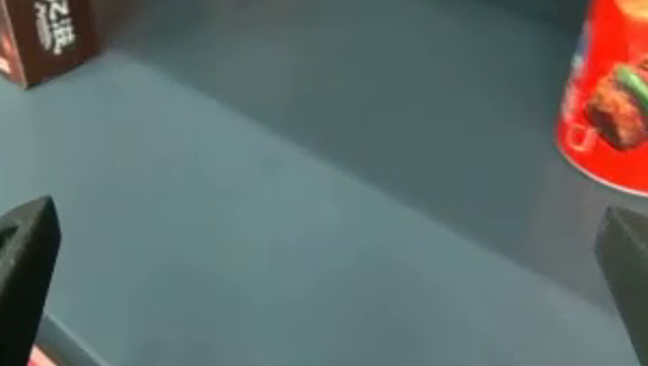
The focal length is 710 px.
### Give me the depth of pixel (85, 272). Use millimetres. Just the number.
249

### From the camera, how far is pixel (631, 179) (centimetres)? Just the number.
28.3

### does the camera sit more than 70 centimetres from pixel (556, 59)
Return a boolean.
false

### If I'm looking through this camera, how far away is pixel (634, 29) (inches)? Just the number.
9.9

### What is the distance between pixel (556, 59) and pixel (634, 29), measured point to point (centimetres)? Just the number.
12.1

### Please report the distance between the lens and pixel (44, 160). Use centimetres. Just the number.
29.8

